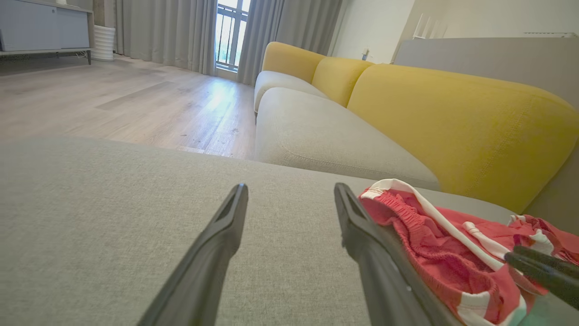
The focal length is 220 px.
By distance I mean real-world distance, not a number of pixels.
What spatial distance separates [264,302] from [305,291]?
0.117 feet

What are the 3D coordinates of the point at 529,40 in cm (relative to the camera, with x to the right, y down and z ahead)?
(95.0, -52.5, 80.7)

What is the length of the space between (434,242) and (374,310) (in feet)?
0.762

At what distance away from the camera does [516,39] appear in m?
0.859

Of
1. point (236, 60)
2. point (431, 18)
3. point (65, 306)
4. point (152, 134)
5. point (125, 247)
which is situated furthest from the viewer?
point (236, 60)

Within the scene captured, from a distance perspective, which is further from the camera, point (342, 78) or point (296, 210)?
point (342, 78)

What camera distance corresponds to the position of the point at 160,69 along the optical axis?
265.2cm

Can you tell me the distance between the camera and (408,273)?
0.062 meters

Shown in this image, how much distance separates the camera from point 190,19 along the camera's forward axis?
2.887 metres

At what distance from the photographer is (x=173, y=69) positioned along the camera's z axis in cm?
291.3

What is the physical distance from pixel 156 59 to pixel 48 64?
1.421 metres

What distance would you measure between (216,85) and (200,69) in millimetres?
769

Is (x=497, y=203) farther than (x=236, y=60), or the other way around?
(x=236, y=60)

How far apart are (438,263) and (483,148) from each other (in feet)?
1.975

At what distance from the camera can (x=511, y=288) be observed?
190 millimetres

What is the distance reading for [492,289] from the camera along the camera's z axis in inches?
7.26

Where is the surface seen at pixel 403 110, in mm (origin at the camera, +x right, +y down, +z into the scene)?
(520, -287, 1001)

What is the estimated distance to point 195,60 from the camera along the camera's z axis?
3109 mm

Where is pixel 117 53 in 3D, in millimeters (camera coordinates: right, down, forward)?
(-2320, -1620, 2873)

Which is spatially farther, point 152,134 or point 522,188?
point 152,134

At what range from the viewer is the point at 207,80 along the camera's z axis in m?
2.772

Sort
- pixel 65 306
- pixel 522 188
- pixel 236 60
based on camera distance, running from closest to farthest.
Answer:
pixel 65 306
pixel 522 188
pixel 236 60

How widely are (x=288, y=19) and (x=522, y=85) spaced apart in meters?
3.138
